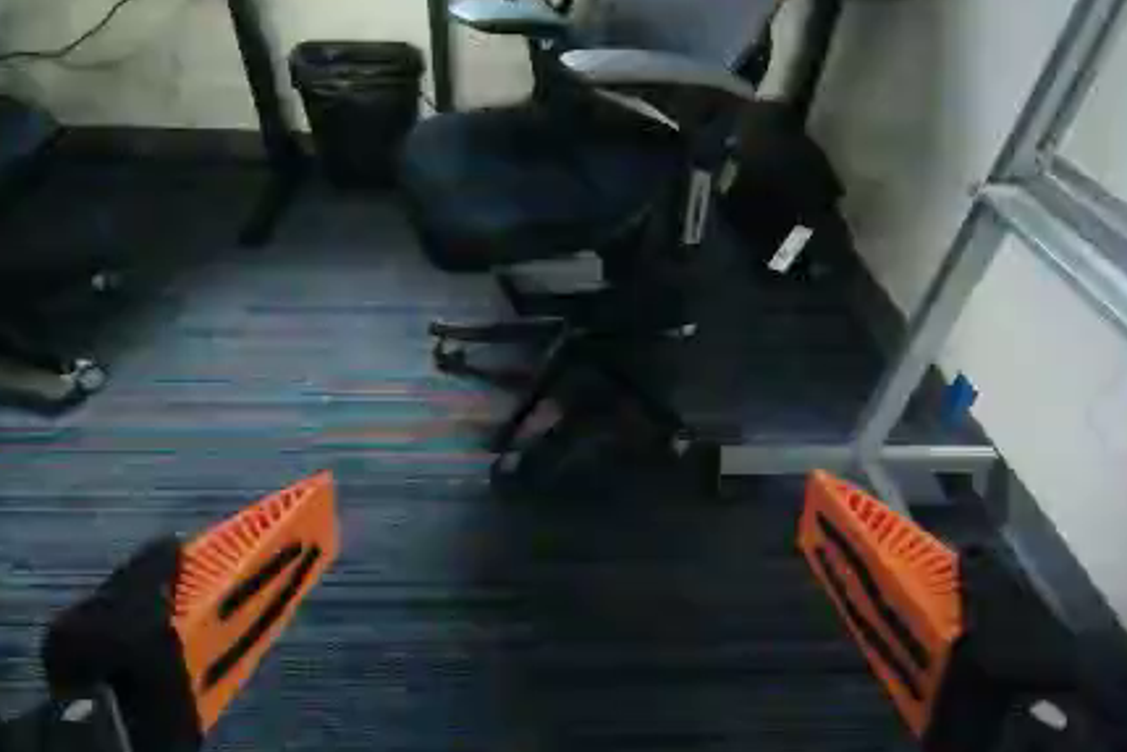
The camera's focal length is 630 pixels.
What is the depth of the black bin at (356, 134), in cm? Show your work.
Actual size ≈ 43.5 cm
Endpoints: (356, 40), (356, 187)
Size in the image = 187 - 40 = 147 px
Distance from the camera = focal length · actual size / size in the image = 630 · 43.5 / 147 = 186.4 cm
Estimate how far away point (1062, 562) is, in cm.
106.7
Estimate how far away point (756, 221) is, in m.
1.876
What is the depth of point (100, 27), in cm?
190.8
